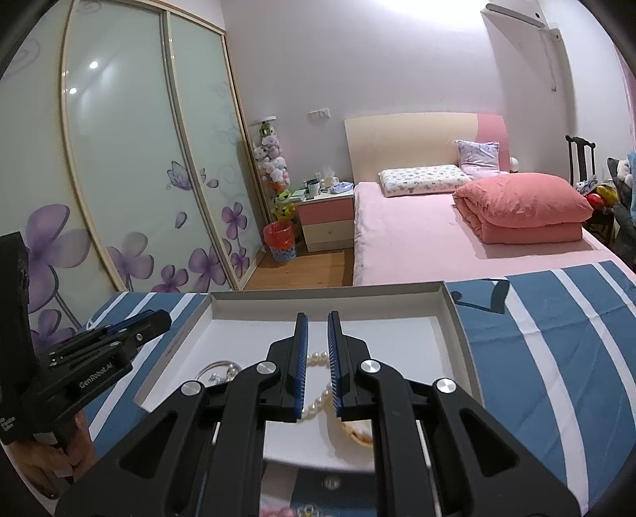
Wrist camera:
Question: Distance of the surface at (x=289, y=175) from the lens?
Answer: 2131 mm from the camera.

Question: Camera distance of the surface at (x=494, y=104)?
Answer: 1441 mm from the camera.

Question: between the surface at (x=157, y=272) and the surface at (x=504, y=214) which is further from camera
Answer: The surface at (x=157, y=272), I'd say.

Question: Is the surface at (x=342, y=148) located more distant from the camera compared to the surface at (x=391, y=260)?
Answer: yes

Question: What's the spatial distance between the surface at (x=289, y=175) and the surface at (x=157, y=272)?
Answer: Best guess: 1467 mm.

